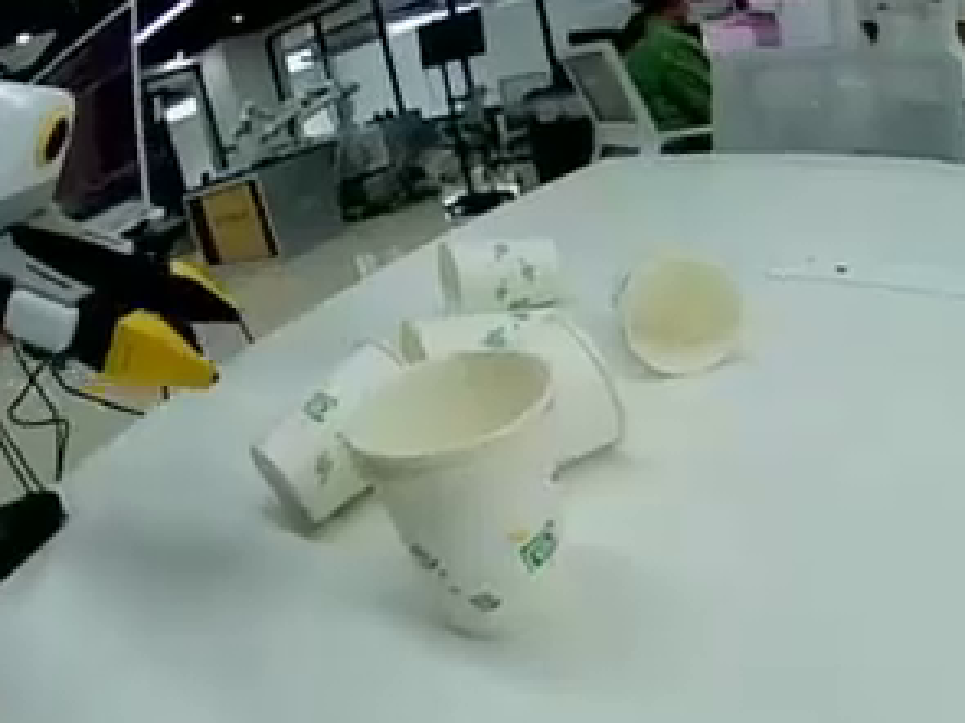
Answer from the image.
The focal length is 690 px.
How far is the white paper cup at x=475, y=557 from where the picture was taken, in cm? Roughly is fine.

The white paper cup at x=475, y=557 sits 23 cm from the camera.

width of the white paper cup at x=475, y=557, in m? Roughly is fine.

In reality, the white paper cup at x=475, y=557 is 0.06 m wide.

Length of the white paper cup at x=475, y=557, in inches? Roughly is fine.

The object referred to as the white paper cup at x=475, y=557 is roughly 4 in long.

